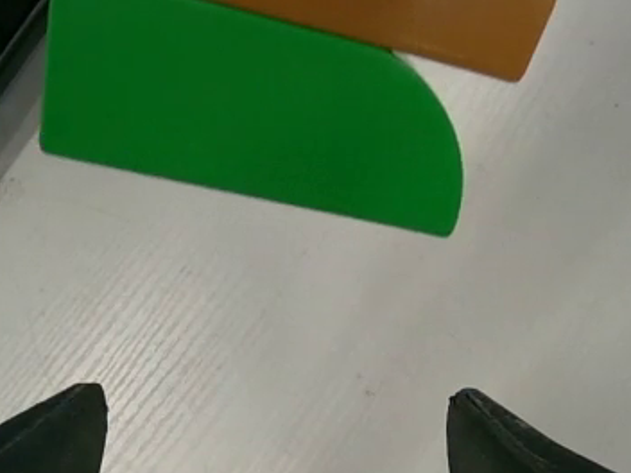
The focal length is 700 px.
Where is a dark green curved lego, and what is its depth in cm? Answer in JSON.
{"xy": [172, 86], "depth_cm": 7.0}
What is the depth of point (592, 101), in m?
0.287
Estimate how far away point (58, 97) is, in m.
0.070
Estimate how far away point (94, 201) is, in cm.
29.0
